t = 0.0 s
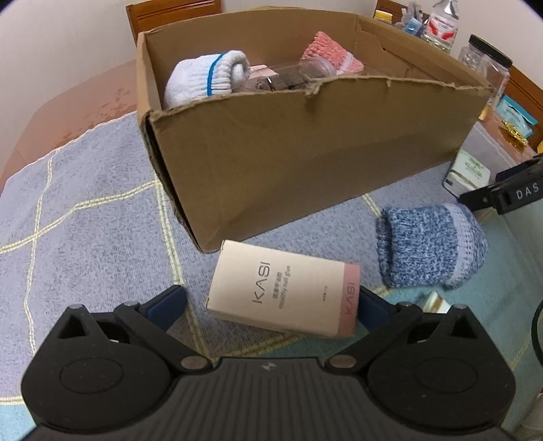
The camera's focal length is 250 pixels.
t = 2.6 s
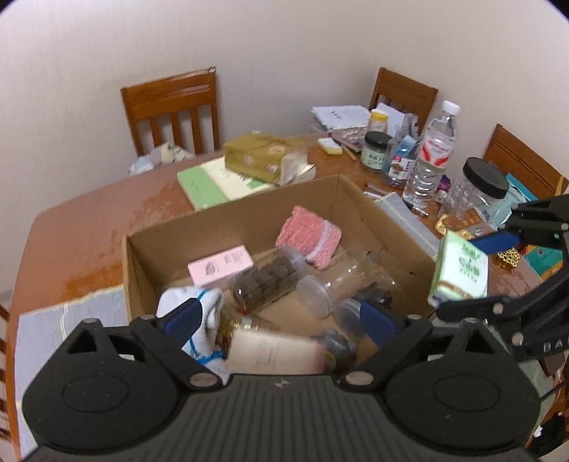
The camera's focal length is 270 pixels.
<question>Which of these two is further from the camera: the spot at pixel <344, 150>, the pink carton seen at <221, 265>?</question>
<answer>Farther: the spot at pixel <344, 150></answer>
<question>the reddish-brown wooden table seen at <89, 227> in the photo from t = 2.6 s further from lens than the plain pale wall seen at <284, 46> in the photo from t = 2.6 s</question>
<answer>no</answer>
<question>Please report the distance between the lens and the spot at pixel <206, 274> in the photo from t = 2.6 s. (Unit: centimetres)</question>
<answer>The depth is 31.8 centimeters.</answer>
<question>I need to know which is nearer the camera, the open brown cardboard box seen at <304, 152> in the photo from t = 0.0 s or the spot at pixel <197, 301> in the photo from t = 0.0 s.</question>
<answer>The closer one is the open brown cardboard box seen at <304, 152> in the photo from t = 0.0 s.</answer>
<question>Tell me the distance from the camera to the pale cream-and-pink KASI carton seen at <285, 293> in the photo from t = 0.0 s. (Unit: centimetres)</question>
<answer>Depth: 12.5 centimeters.</answer>
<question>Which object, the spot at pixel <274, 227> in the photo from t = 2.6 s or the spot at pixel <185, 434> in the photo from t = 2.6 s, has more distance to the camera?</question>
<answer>The spot at pixel <274, 227> in the photo from t = 2.6 s is the farther one.</answer>
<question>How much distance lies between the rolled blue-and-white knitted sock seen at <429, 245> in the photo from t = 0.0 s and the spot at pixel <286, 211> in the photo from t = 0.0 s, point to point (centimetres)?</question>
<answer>Best guess: 9.4 centimeters.</answer>
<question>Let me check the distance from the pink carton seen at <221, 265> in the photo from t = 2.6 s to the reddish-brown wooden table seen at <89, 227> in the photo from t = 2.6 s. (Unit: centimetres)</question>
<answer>I'd say 31.4 centimeters.</answer>
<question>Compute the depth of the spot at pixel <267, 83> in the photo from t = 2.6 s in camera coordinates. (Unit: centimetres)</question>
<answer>104.6 centimeters.</answer>
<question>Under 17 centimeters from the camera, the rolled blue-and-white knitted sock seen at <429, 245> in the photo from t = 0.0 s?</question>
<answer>yes</answer>
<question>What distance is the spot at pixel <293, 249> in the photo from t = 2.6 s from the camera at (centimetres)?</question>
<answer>Estimated at 32.3 centimeters.</answer>
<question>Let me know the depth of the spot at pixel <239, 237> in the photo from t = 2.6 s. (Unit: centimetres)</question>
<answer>34.3 centimeters from the camera.</answer>
